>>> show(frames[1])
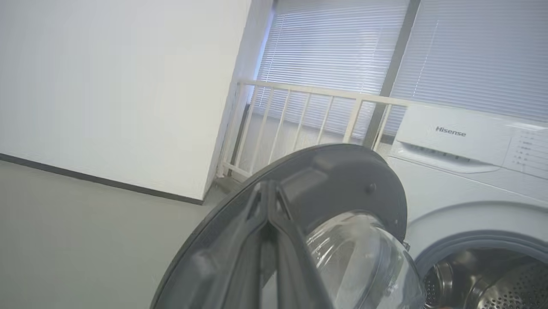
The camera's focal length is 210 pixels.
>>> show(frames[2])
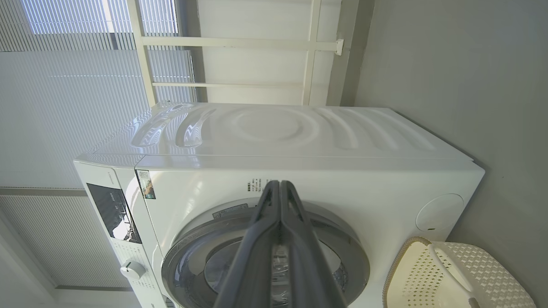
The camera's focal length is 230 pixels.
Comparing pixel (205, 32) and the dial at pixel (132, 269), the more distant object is pixel (205, 32).
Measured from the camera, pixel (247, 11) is 92.9 centimetres away.
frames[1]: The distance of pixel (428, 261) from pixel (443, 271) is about 5.0 centimetres.
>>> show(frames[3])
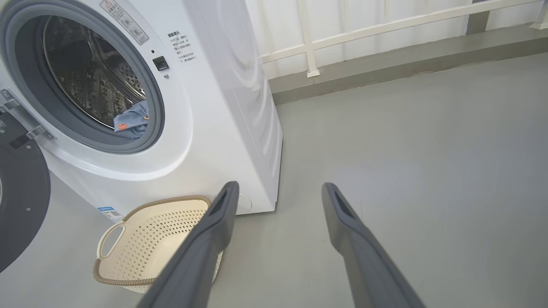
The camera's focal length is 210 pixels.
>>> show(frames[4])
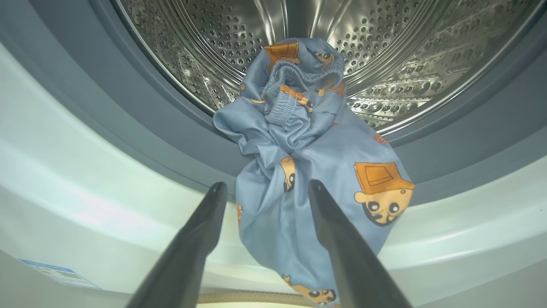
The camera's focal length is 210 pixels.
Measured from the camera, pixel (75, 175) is 14.9 centimetres away.
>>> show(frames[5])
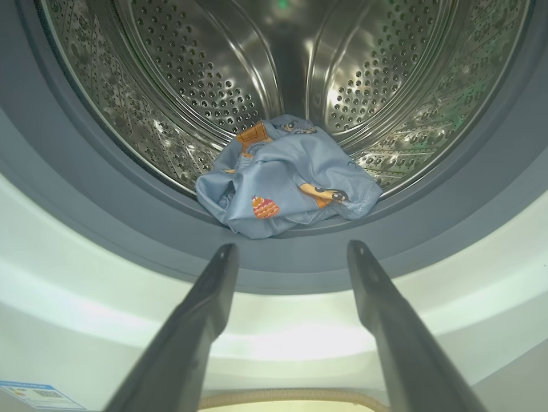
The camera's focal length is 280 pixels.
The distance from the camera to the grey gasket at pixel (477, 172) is 17.3 centimetres.
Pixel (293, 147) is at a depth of 23.1 centimetres.
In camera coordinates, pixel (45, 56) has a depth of 16.5 centimetres.
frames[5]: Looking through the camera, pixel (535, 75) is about 13.8 centimetres away.
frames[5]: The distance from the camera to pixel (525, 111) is 14.5 centimetres.
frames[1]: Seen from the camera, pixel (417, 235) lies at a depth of 44.7 centimetres.
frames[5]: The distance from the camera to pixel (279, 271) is 21.3 centimetres.
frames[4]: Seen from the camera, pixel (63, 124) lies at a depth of 12.2 centimetres.
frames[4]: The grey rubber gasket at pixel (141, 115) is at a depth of 13.2 centimetres.
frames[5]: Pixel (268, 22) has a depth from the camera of 36.1 centimetres.
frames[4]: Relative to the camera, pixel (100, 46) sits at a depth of 11.6 centimetres.
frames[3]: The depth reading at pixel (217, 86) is 36.8 centimetres.
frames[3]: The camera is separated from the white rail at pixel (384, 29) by 99.4 centimetres.
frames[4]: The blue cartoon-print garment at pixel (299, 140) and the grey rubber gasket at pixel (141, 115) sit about 10.8 centimetres from each other.
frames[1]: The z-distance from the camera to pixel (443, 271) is 44.3 centimetres.
